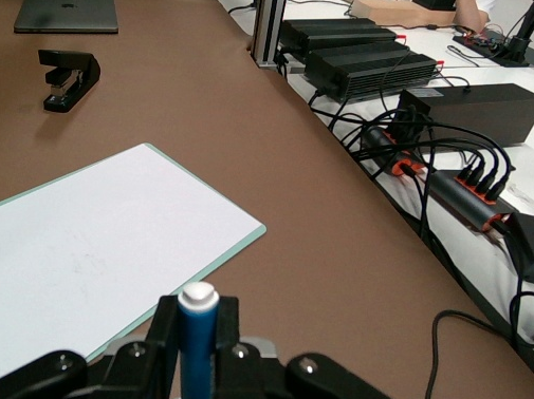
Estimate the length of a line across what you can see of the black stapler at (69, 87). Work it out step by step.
Physical span ≈ 8.5 cm
Edge pixels: (69, 52), (69, 110)
Span in pixels = 110 - 52 = 58 px
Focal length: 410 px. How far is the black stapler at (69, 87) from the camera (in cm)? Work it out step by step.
Depth = focal length · physical span / span in pixels = 410 · 8.5 / 58 = 60.1 cm
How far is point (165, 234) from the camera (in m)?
0.434
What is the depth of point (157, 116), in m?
0.630
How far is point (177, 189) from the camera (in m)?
0.496
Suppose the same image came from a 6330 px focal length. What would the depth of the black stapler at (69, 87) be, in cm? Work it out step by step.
Depth = focal length · physical span / span in pixels = 6330 · 8.5 / 58 = 927.7 cm
